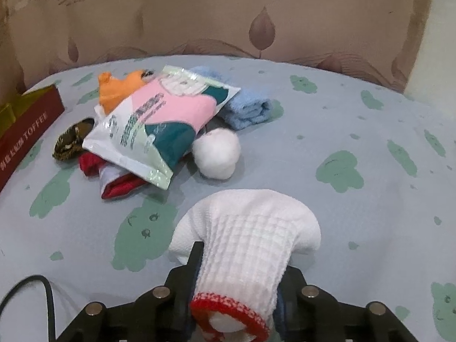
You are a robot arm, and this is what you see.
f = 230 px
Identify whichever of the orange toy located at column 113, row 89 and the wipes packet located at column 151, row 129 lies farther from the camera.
the orange toy

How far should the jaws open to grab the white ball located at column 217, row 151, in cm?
about 3.7 centimetres

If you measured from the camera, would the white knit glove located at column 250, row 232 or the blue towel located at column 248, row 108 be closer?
the white knit glove

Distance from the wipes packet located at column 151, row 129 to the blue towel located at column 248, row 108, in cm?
about 10.8 centimetres

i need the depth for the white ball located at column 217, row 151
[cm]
about 17.0 centimetres

